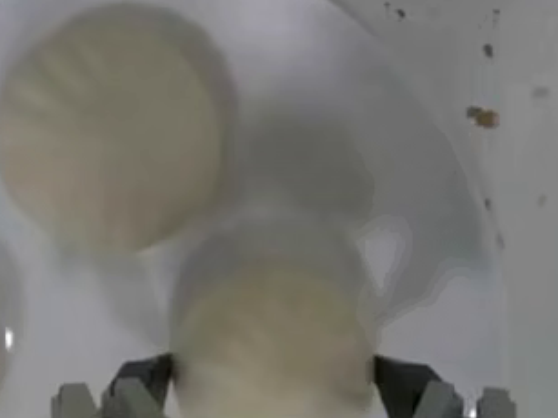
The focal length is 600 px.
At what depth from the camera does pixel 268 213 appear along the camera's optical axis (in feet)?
0.800

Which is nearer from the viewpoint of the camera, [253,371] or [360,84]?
[253,371]

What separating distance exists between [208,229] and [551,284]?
6.22 inches

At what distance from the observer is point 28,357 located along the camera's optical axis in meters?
0.222

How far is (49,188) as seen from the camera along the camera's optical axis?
0.702 feet

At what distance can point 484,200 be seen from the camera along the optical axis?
269mm

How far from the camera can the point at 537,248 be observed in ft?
0.904

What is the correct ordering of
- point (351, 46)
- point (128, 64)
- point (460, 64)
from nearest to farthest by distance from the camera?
1. point (128, 64)
2. point (351, 46)
3. point (460, 64)

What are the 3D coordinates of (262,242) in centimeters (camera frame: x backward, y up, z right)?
(-24.4, -1.4, -0.7)

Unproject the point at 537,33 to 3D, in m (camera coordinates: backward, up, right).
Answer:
(-0.276, 0.077, 0.114)

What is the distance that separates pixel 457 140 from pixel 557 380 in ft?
0.390

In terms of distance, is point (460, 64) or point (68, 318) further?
point (460, 64)

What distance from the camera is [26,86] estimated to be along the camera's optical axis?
0.210m

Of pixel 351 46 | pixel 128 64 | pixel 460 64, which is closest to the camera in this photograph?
pixel 128 64

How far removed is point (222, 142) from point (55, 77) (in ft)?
0.214

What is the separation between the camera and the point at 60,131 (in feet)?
0.695

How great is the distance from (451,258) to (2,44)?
0.639ft

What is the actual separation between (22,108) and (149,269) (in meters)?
0.076

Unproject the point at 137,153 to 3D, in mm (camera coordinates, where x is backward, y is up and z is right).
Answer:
(-218, 20, -52)

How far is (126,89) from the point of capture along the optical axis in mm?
216

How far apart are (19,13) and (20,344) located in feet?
0.398

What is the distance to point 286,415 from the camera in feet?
0.709
